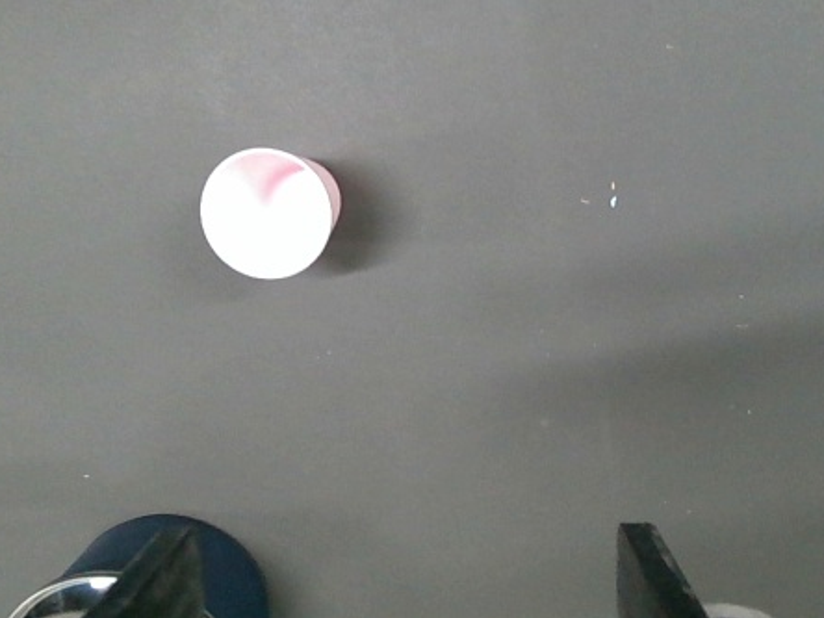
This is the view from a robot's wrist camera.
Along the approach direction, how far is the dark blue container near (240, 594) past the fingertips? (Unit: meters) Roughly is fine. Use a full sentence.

Along the gripper's pointing direction, the dark blue container near (240, 594) lies ahead of the fingertips by 0.35 meters.

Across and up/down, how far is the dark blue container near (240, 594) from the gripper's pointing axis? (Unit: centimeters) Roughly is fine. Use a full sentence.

Aligning the claw with the dark blue container near (240, 594) in the end effector's frame takes 15 centimeters to the left and 19 centimeters down.

